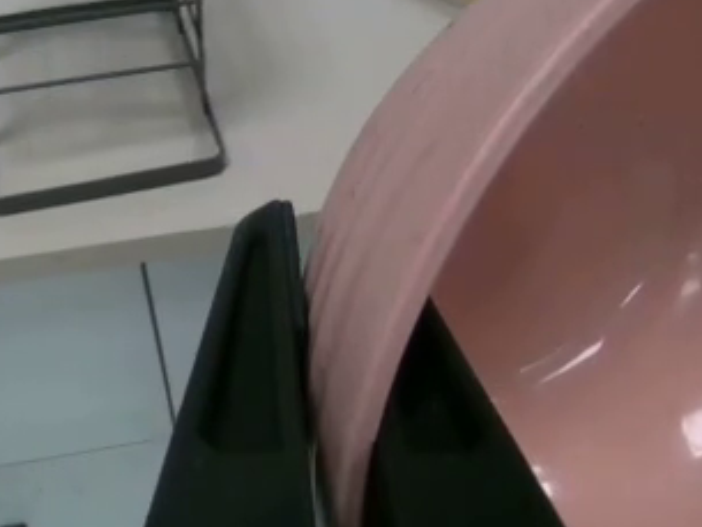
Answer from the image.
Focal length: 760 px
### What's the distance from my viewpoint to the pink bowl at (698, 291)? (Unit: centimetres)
17.0 centimetres

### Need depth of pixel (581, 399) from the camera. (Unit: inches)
6.6 inches

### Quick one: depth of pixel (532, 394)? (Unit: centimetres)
16.6 centimetres

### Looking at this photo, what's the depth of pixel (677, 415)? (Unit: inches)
6.7 inches

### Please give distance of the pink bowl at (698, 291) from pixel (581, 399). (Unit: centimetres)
3.4 centimetres

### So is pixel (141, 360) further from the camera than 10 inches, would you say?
Yes

